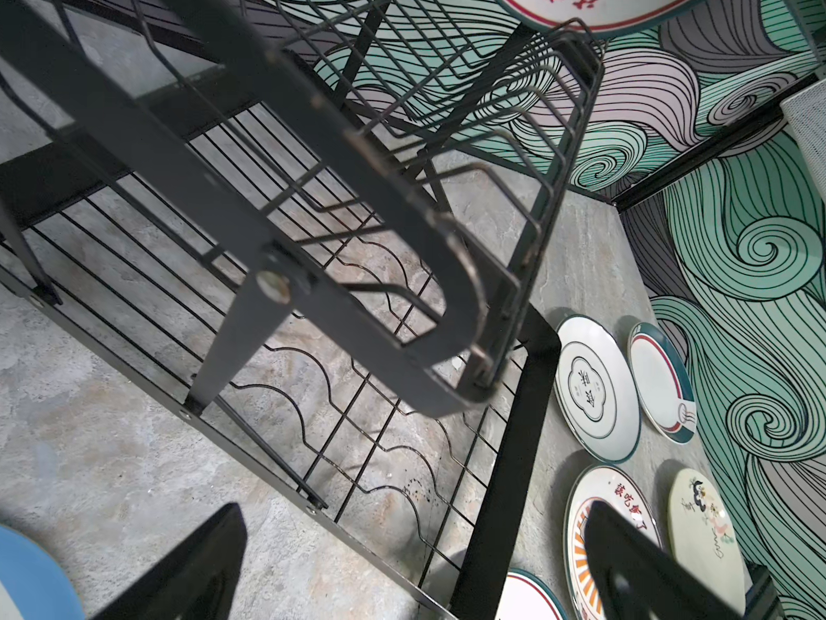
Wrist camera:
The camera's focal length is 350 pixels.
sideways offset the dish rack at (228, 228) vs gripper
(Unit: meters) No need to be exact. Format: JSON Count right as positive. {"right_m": -0.04}
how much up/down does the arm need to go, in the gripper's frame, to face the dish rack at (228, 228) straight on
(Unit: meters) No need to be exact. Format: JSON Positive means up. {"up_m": 0.07}
